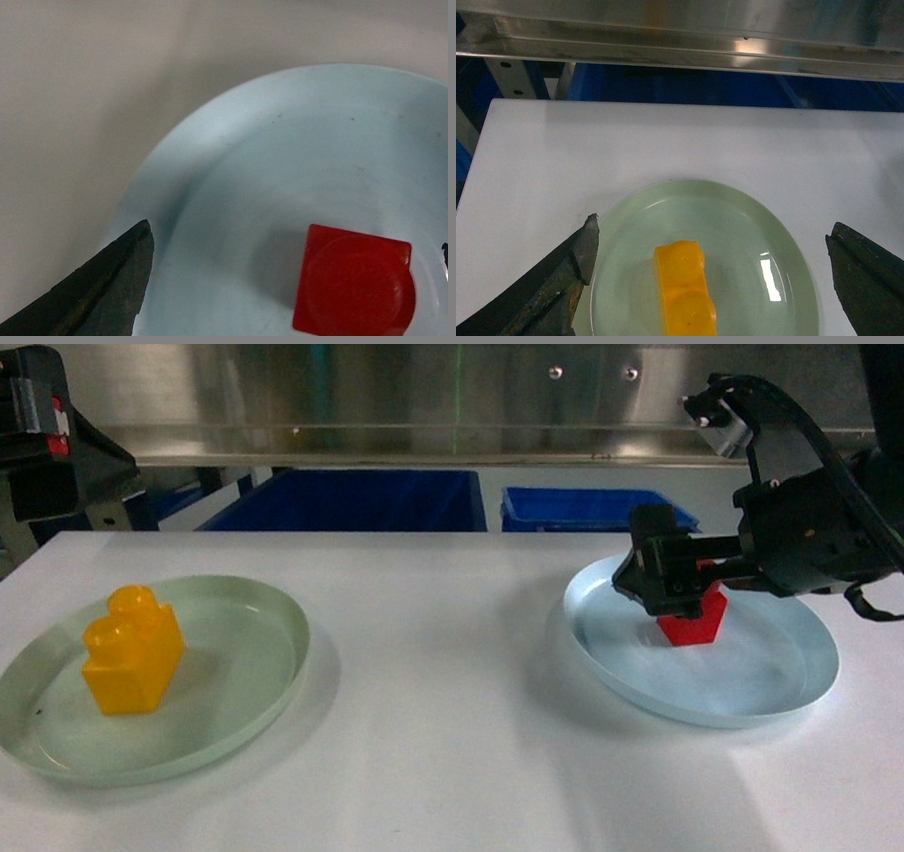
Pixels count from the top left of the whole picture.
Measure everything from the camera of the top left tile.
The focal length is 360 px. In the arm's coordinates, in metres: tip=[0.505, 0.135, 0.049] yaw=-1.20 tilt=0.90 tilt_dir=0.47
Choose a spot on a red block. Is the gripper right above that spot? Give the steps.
Red block: at (356, 297)
Going straight down, the gripper lands at: (303, 249)
Gap right in the picture ≈ 0.015 m
Gap up in the picture ≈ -0.017 m
Picture right, in the arm's axes = (cos(yaw), sin(yaw)) = (cos(-1.20), sin(-1.20)) = (0.362, -0.932)
Picture up, in the arm's axes = (-sin(yaw), cos(yaw)) = (0.932, 0.362)
Move = gap right × picture right + gap up × picture up = 0.015 × (0.362, -0.932) + (-0.017) × (0.932, 0.362) = (-0.010, -0.020) m
Target = tip + move = (0.505, 0.135) + (-0.010, -0.020) = (0.495, 0.115) m
Distance to move = √((-0.010)² + (-0.020)²) = 0.022 m
Lined up (within 0.02 m)? 0.022 ≥ 0.02, so no
